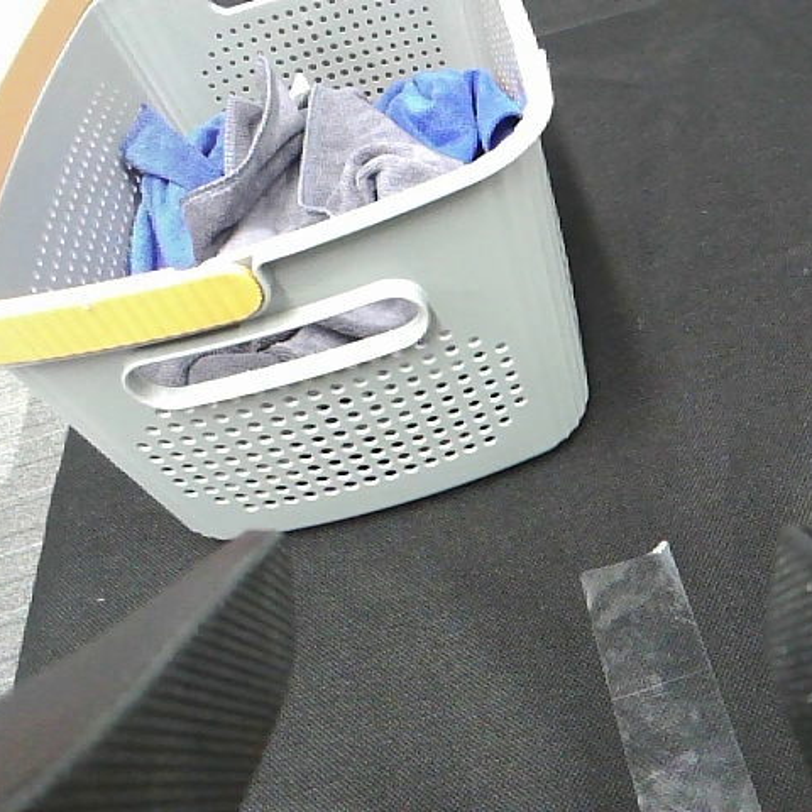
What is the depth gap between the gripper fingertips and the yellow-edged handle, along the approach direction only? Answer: 18.5 cm
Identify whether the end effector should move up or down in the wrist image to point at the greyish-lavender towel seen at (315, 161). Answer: up
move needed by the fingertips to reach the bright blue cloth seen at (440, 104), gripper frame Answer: left by 4.8 cm, up by 4.2 cm, forward by 43.5 cm
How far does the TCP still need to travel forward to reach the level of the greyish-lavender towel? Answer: 37.3 cm
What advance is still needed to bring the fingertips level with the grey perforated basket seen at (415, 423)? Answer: 24.8 cm
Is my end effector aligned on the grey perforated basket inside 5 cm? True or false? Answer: false
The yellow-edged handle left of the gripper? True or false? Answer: true
